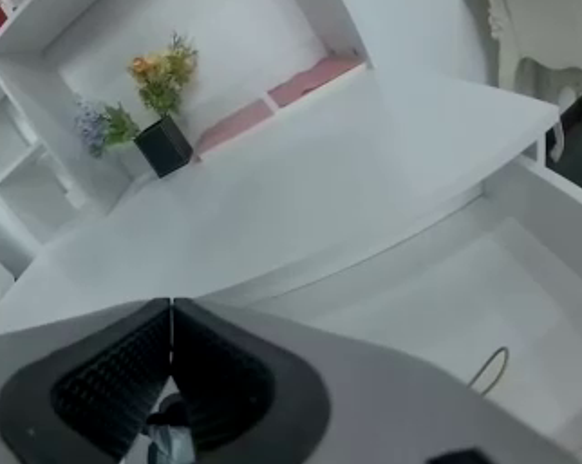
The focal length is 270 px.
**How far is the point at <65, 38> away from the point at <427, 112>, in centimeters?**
84 centimeters

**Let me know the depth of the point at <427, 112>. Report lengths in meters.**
0.32 meters

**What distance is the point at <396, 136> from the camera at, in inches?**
13 inches

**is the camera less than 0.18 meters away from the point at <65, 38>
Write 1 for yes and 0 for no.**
0

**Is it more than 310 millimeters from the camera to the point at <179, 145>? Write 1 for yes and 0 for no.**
1

